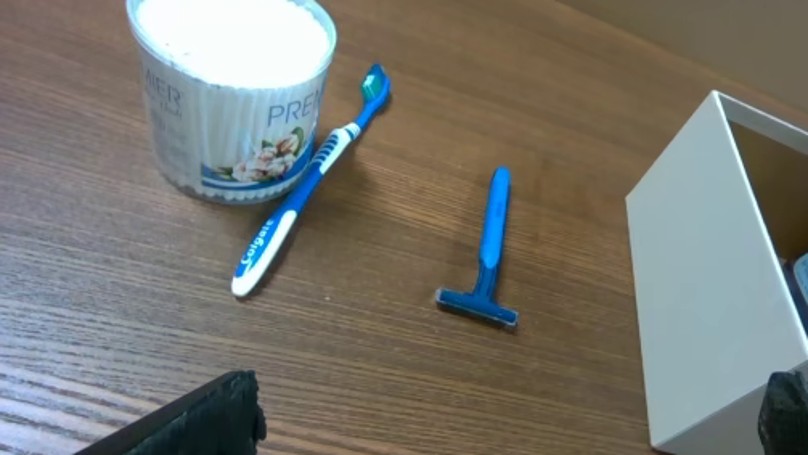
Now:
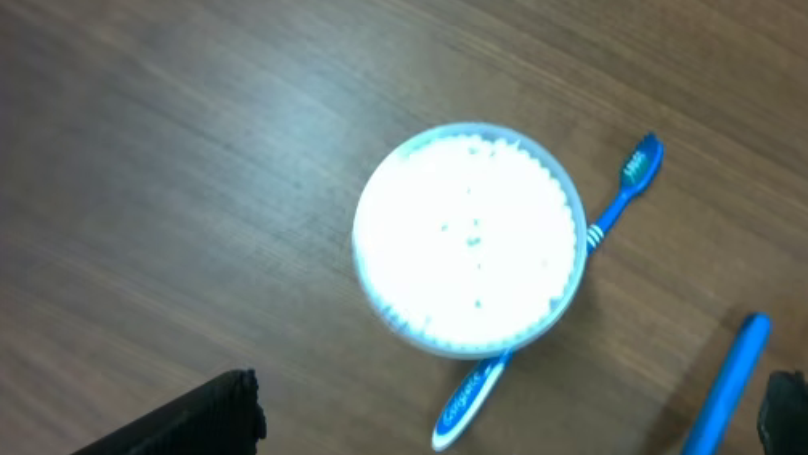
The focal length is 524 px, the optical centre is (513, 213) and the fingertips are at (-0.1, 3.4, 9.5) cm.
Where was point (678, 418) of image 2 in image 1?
[468, 247]
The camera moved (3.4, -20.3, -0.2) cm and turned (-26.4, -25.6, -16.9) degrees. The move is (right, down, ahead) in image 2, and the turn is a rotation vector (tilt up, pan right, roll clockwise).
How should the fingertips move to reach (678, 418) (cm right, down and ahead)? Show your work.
Match in image 1: (468, 247)
Lens distortion: small
Corrected for the turn = (468, 247) rotated by (26.4, 25.6, 16.9) degrees = (750, 9)
Shift in y = 9 − 418 = -409 px
Pixels from centre = 9 − 213 = -204 px
Depth = (focal length × move down − pixels from centre × move ahead) / shift = (524 × (-20.3) − (-204) × (-0.2)) / (-409) = (-10637.2 − 40.8) / (-409) = -10678 / (-409) = 26.1 cm
Right of the camera = (x − centre x) × depth / focal length = (678 − 513) × 26.1 / 524 = 8.2 cm
Down from the camera = (y − centre y) × depth / focal length = (418 − 213) × 26.1 / 524 = 10.2 cm
Offset = (right, down, depth) − fingertips = (8.2, 10.2, 26.1) − (-0.1, 3.4, 9.5) = (8.3, 6.8, 16.6) cm
Between the fingers? no
